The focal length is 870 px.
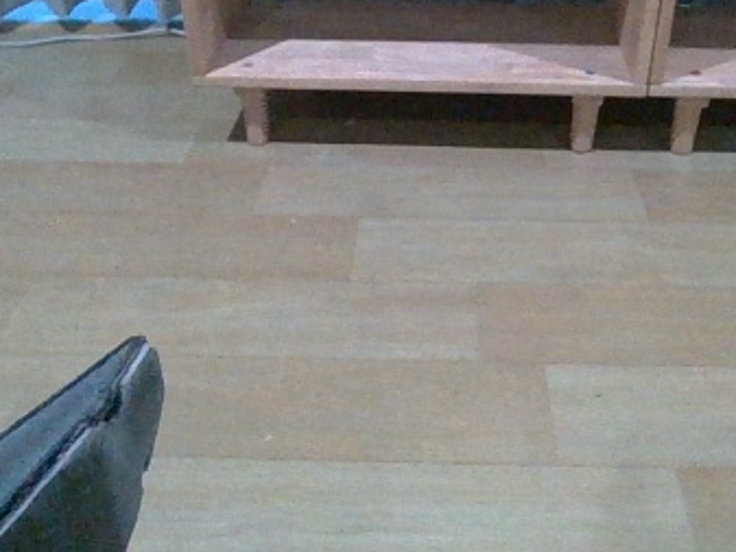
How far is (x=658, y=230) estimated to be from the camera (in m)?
1.025

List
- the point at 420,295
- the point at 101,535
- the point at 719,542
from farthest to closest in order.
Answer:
the point at 420,295
the point at 719,542
the point at 101,535

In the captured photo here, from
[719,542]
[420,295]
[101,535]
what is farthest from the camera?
[420,295]

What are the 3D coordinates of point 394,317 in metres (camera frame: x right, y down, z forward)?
(0.028, 0.041, 0.912)

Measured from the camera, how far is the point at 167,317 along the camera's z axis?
0.922 meters

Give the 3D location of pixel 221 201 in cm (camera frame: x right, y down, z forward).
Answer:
(-18.0, -9.4, 109.2)

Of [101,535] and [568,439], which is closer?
[101,535]

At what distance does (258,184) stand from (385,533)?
1.787 ft

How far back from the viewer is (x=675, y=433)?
2.555 feet

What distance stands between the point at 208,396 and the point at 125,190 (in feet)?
1.290

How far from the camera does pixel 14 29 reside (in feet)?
5.111

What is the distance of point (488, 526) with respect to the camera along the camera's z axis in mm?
712

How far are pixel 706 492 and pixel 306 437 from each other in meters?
0.344

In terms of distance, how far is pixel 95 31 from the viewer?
1.546 m

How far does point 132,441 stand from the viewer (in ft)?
0.317

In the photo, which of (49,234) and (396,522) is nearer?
(396,522)

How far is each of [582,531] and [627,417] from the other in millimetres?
134

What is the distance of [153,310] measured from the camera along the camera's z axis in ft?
3.059

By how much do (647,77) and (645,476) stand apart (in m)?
0.588

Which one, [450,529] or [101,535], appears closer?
[101,535]

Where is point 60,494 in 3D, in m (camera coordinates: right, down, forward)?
(-0.028, 0.020, 0.083)

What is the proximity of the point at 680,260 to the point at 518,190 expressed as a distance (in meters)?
0.226

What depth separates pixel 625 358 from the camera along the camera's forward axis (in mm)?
856
